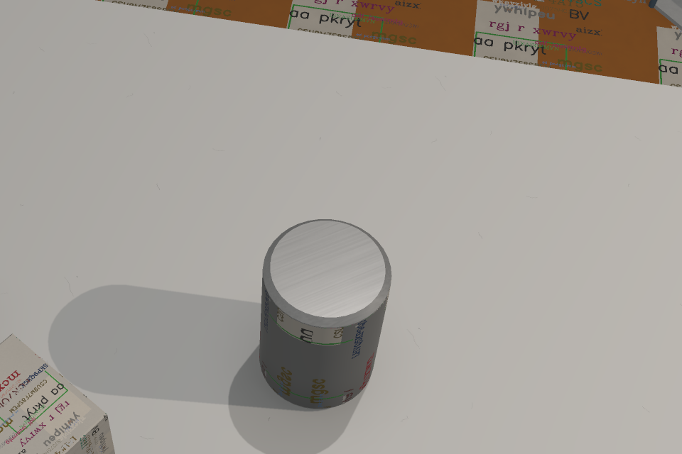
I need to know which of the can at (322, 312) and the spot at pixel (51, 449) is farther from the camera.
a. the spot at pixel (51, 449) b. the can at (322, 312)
b. the can at (322, 312)

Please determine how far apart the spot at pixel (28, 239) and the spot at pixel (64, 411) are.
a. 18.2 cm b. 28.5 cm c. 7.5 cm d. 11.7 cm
b. 28.5 cm

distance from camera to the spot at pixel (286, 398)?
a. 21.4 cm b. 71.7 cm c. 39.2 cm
b. 71.7 cm

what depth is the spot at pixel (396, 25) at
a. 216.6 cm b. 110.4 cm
a. 216.6 cm

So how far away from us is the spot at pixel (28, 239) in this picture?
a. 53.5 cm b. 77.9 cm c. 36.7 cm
b. 77.9 cm

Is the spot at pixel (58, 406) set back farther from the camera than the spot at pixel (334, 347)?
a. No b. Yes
a. No

